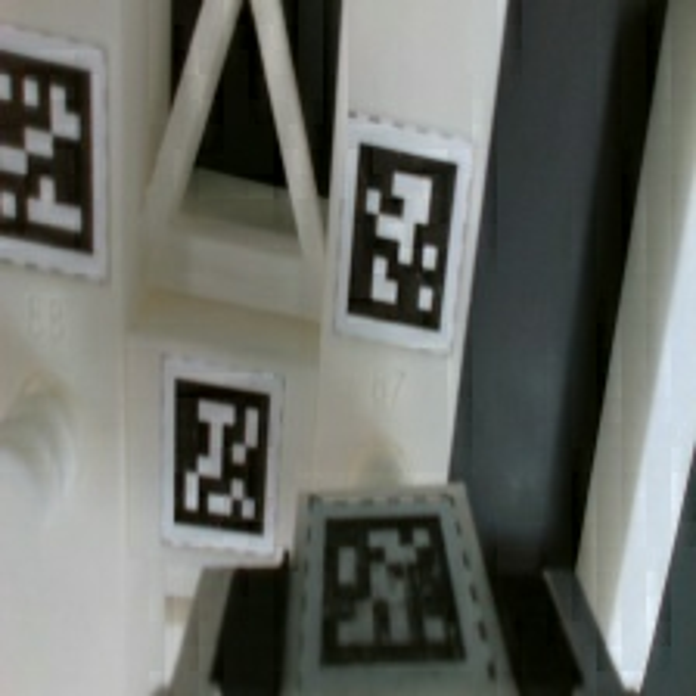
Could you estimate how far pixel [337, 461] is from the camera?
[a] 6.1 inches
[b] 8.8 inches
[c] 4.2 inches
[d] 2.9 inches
c
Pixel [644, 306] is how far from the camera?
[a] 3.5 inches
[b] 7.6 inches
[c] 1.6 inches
b
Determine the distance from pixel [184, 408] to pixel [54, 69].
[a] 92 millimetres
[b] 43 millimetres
b
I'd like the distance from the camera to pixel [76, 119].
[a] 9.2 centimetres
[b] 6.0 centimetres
a
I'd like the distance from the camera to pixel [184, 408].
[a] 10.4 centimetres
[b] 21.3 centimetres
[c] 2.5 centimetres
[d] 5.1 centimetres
a
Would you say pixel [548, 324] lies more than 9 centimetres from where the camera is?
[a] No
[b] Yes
b
